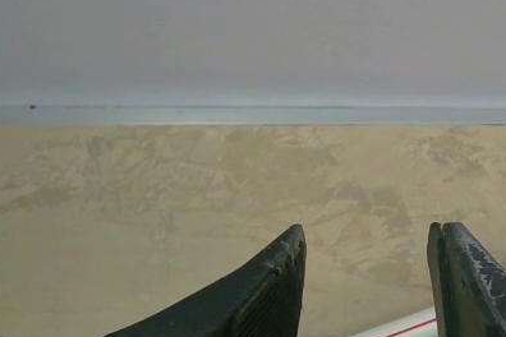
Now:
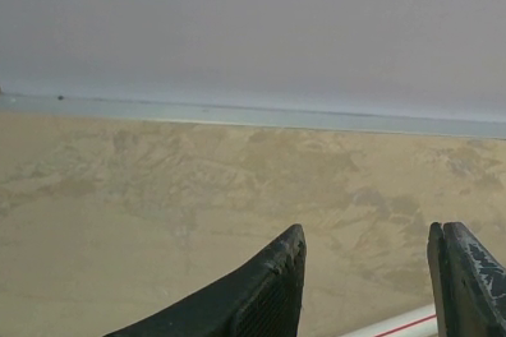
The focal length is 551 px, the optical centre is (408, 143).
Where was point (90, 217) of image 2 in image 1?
[66, 226]
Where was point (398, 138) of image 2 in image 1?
[377, 129]
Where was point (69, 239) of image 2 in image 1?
[46, 249]
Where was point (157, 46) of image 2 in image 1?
[125, 49]
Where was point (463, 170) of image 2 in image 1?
[445, 158]
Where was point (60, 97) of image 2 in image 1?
[32, 106]
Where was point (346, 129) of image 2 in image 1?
[325, 123]
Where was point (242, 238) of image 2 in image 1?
[221, 239]
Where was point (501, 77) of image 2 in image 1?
[479, 61]
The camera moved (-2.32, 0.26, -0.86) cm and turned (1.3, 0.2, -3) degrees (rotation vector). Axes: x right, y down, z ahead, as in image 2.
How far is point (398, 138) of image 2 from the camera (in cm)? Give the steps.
In image 1: (377, 129)
Lens distortion: small
With the camera's turn undone = (377, 129) rotated by (-1.3, -0.2, 3) degrees = (376, 140)
Parallax in x = 376 - 398 = -22 px
Pixels from centre = 376 - 408 = -32 px
Depth = (focal length * move right - pixels from centre * move ahead) / parallax = (551 * (-2.32) - (-32) * (-0.86)) / (-22) = (-1278.32 - 27.52) / (-22) = -1305.84 / (-22) = 59.4 cm
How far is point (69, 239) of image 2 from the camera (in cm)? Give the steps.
In image 1: (46, 249)
Lens distortion: too large to triangulate
Estimated depth: about 46.2 cm
